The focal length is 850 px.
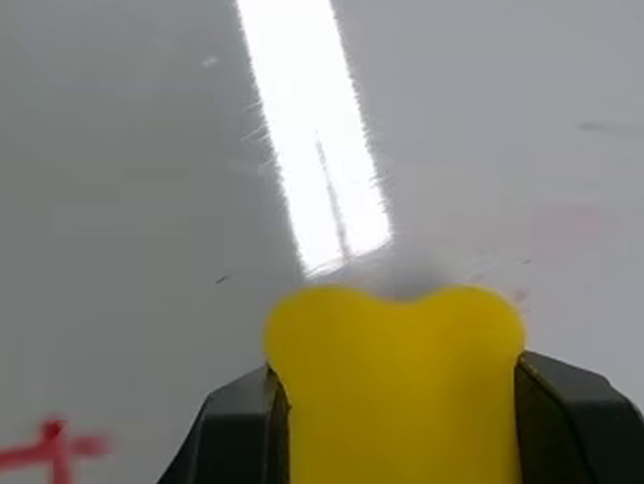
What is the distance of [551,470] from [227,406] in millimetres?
32

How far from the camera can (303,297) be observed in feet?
0.333

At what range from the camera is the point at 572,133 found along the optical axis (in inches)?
5.32

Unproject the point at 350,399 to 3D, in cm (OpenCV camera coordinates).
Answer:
(0.3, 1.7, 9.1)

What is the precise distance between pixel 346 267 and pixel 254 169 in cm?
2.1

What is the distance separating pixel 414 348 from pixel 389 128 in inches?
1.96

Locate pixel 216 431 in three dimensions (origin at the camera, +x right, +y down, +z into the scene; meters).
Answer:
(-0.010, 0.017, 0.076)

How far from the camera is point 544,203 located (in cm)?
13.2

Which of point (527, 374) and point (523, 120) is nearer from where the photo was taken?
point (527, 374)

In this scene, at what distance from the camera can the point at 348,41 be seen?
0.450ft

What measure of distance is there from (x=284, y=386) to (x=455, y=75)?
2.65 inches

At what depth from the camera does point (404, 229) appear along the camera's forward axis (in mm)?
130

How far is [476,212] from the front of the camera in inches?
5.18

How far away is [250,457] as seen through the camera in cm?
7.1

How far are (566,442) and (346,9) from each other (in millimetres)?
86

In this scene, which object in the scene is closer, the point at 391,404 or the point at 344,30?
the point at 391,404

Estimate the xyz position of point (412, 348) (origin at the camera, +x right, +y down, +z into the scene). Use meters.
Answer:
(0.010, 0.012, 0.094)

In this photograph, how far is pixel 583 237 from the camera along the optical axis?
131 mm

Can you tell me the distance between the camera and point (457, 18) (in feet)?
0.460

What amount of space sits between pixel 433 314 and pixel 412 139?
0.146 feet
